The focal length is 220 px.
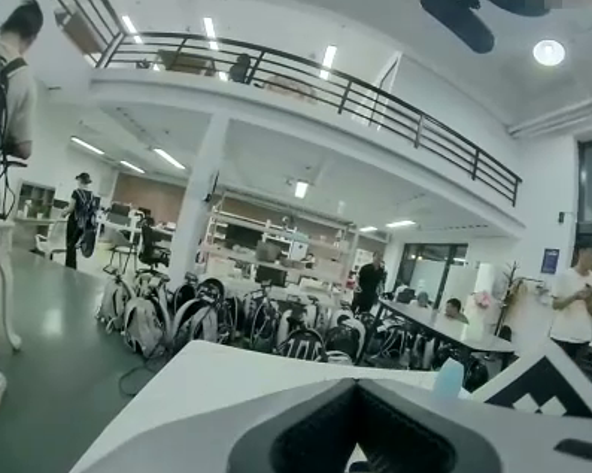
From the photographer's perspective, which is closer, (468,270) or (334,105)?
(334,105)

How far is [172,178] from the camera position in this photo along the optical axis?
20.829 feet

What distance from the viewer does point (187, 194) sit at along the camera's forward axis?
2638 millimetres

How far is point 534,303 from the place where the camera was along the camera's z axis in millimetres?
2258

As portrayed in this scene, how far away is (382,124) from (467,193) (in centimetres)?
170.4

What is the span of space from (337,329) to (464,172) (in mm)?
3393

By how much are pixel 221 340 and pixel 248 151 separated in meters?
3.156

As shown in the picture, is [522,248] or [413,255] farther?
[413,255]

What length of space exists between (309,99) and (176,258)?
271.9 cm

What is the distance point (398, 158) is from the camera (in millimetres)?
2832

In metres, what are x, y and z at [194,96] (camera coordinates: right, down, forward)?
(-1.342, -1.782, 2.709)

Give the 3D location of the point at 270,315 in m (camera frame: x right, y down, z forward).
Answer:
(-0.241, 0.688, 1.937)

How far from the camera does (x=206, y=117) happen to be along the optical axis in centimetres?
287.4

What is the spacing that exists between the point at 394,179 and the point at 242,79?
2.613 meters

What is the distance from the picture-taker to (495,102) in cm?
310.9

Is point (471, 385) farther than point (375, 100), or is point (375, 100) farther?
point (375, 100)

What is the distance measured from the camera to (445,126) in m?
3.055

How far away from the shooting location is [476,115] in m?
3.259

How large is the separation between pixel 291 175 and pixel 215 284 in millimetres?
2917

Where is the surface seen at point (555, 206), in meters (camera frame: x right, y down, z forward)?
(4.312, -0.739, 2.289)

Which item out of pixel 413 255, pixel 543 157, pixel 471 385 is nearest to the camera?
pixel 471 385

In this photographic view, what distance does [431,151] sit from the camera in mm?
3096

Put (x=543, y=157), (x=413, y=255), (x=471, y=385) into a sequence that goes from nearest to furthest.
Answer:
(x=471, y=385) < (x=543, y=157) < (x=413, y=255)
